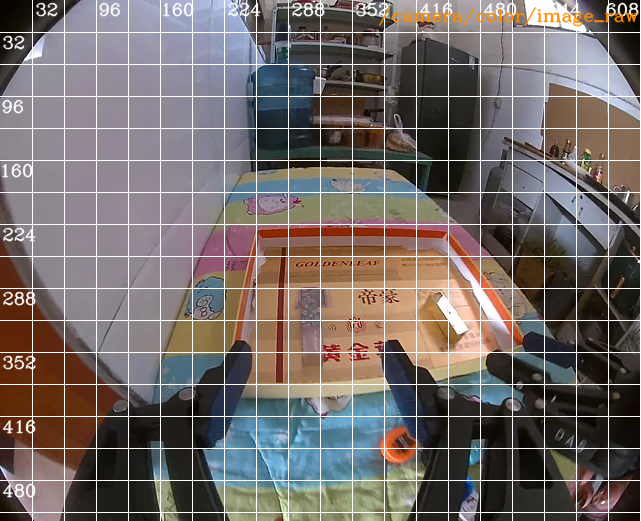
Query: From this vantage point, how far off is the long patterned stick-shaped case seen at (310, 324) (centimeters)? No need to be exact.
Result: 23 centimetres
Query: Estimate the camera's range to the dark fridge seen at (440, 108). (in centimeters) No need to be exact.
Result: 146 centimetres
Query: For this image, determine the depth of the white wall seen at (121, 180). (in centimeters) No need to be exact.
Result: 15 centimetres
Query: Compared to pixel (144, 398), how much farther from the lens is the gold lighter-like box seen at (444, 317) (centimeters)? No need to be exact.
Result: 7 centimetres
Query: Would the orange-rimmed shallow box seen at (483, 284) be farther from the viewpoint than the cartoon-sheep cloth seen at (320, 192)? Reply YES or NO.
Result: NO
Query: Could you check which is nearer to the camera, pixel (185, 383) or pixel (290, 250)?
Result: Pixel (185, 383)
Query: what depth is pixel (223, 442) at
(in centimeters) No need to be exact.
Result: 16 centimetres
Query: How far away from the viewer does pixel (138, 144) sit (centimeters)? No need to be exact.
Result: 17 centimetres
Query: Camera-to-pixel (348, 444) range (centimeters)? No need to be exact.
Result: 16 centimetres
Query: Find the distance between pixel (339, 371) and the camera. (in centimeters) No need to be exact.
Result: 21 centimetres
